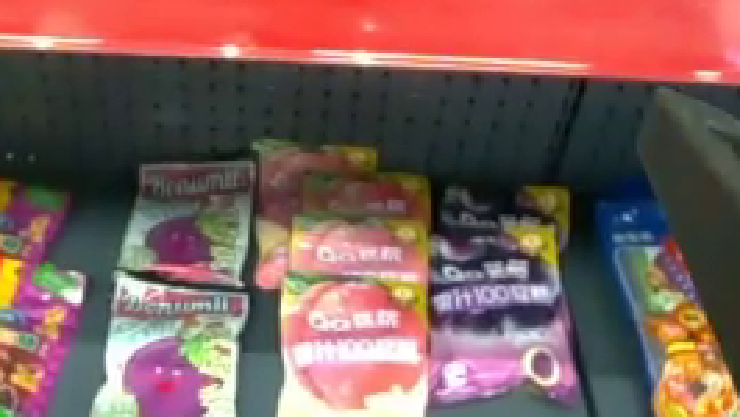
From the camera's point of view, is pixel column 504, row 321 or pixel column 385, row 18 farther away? pixel column 504, row 321
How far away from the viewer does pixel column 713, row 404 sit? 69.8 cm
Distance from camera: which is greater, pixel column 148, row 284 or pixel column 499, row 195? pixel column 499, row 195
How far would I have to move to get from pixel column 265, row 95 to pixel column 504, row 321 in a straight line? 26.8 cm
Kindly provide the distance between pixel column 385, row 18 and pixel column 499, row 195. 48.5 cm
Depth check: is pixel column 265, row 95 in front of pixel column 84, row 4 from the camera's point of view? no
